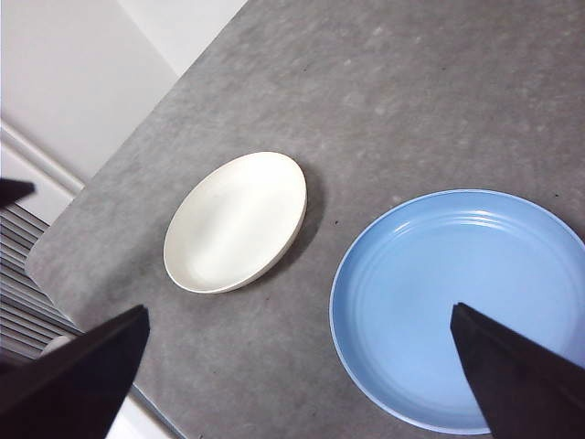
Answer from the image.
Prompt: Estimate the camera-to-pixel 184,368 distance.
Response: 43.1 centimetres

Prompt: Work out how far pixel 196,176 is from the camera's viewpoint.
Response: 62.6 centimetres

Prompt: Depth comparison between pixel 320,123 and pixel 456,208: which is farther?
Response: pixel 320,123

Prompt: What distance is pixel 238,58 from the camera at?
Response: 78.1 centimetres

